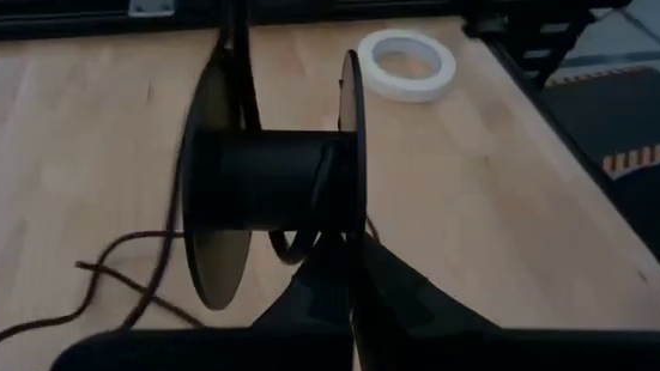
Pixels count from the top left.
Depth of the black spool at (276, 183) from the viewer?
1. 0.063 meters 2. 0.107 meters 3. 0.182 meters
2
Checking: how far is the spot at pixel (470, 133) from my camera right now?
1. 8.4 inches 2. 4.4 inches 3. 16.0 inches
3
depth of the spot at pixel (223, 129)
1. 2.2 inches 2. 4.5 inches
2
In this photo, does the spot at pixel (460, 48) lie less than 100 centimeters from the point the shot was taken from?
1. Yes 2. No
1
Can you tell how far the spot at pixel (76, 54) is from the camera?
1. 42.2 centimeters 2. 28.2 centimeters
1
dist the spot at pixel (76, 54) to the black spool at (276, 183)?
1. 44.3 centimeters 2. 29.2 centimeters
1
